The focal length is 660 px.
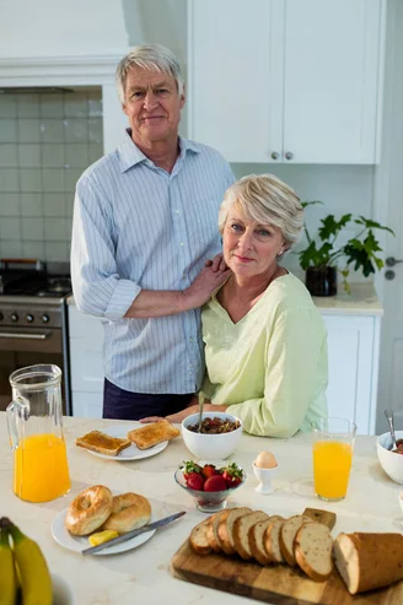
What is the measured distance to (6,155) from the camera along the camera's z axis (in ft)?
12.0

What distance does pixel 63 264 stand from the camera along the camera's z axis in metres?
3.67

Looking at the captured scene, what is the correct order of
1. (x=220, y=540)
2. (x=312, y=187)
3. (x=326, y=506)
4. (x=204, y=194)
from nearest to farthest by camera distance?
(x=220, y=540)
(x=326, y=506)
(x=204, y=194)
(x=312, y=187)

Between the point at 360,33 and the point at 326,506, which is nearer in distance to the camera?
the point at 326,506

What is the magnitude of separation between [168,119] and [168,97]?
66 millimetres

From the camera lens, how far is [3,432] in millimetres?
1641

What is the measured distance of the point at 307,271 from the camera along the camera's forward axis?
303 centimetres

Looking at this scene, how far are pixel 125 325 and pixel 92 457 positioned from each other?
0.72 m

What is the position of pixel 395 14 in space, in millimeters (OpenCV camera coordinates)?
(935, -1394, 3147)

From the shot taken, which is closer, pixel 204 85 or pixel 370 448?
pixel 370 448

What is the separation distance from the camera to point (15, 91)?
11.3 ft

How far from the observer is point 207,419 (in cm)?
151

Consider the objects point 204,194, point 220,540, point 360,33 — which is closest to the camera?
point 220,540

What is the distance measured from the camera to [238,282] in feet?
6.04

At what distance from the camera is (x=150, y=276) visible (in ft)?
6.92

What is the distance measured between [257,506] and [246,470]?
0.47ft

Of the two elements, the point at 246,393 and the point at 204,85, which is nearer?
the point at 246,393

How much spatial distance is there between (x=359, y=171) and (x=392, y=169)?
178 millimetres

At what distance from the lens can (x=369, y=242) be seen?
114 inches

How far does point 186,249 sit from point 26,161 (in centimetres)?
188

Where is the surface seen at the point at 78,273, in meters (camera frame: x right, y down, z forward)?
(-0.38, -0.09, 2.05)

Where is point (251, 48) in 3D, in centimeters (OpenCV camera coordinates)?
(22, -114, 293)

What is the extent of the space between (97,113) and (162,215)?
5.38 feet
